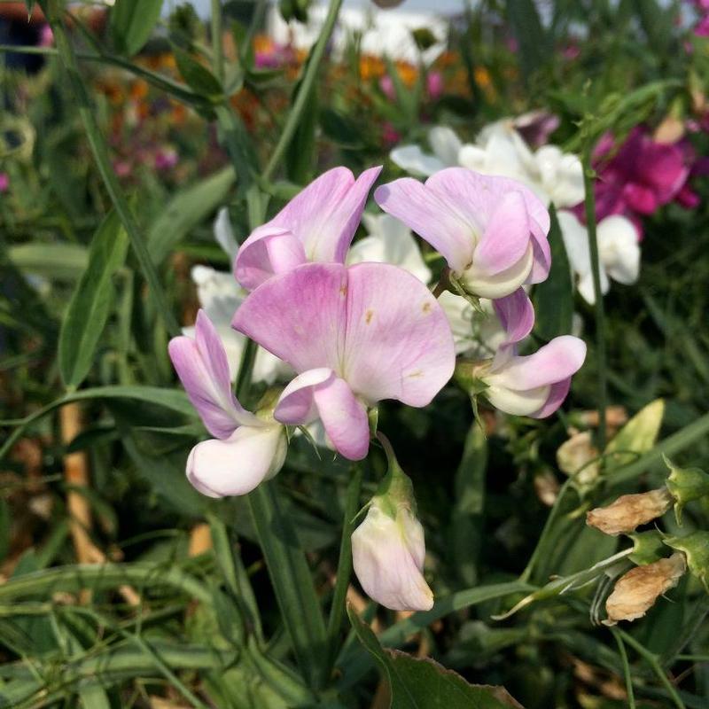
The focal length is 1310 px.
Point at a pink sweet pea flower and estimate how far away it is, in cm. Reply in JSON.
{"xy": [349, 343], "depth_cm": 16.8}
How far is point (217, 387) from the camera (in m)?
0.17
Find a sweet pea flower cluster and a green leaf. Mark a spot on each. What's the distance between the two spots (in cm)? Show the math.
Sweet pea flower cluster: pixel (368, 338), depth ≈ 16.6 cm
Green leaf: pixel (290, 580), depth ≈ 21.7 cm
Offset in the image plane ≈ 4.1 cm
Depth offset = 21.7 - 16.6 = 5.1 cm
Total distance = sqrt(offset in the image plane^2 + depth offset^2) = sqrt(4.1^2 + 5.1^2) = 6.5 cm
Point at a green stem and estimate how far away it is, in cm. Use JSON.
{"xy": [596, 294], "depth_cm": 22.1}
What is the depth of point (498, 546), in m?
0.28
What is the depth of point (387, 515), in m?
0.18
